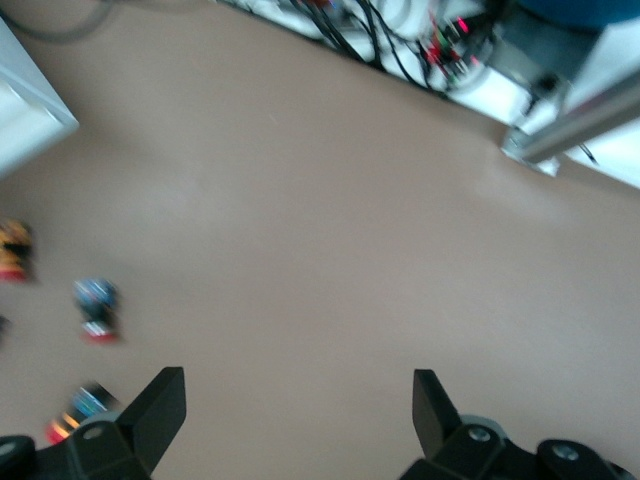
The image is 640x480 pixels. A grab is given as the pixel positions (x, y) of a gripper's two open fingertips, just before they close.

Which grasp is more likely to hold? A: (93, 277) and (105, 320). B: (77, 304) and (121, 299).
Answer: B

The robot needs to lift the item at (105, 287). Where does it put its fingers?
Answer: [[79, 312], [119, 309]]

